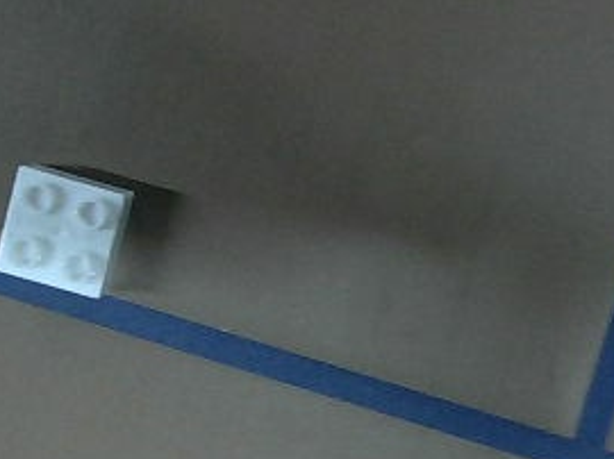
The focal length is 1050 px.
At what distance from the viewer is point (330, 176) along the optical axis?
29.8 cm

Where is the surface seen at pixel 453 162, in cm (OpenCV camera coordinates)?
(4.1, -1.9, 29.7)

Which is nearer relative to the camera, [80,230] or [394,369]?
[80,230]

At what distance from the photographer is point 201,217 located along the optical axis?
0.300 meters

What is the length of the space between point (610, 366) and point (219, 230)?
118mm

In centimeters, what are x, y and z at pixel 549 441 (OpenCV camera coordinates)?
(7.0, 6.1, 30.5)

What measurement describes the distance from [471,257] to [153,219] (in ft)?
0.300

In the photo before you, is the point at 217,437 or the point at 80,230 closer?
the point at 80,230

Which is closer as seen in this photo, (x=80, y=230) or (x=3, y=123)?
(x=80, y=230)

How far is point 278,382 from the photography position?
30.4 cm

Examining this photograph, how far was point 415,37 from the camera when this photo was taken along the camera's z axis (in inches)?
11.59

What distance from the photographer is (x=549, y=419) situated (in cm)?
30.4

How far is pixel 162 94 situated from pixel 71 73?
0.026 metres

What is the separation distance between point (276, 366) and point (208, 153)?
0.212ft

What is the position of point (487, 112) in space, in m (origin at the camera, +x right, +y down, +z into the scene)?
(0.051, -0.033, 0.296)

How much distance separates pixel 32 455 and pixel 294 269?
9.5cm

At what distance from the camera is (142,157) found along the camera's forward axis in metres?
0.298

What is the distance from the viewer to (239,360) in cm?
30.3

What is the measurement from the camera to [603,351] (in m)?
0.302

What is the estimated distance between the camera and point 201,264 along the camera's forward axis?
30.1 centimetres

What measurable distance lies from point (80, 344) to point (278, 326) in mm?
58
